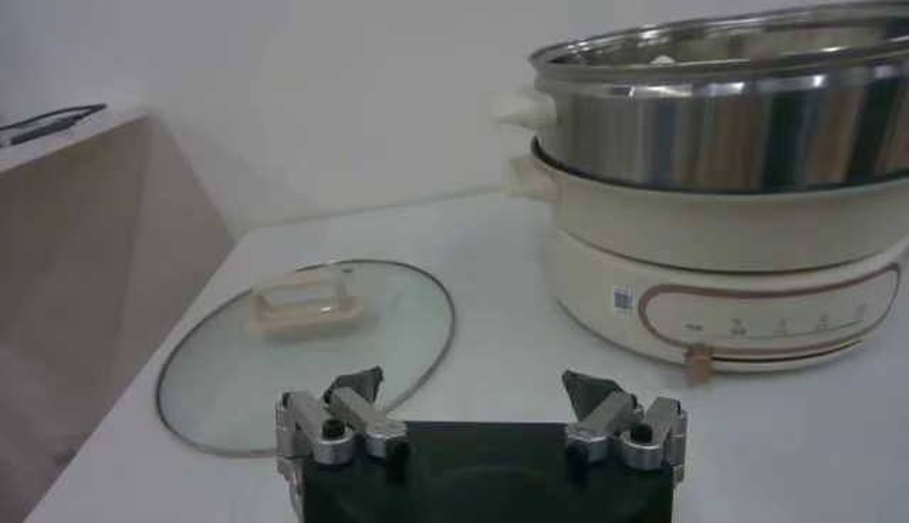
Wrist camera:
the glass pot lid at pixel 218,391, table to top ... 2 inches
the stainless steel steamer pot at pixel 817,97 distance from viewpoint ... 9 inches
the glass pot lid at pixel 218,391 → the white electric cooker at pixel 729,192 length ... 17 inches
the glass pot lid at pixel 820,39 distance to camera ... 16 inches
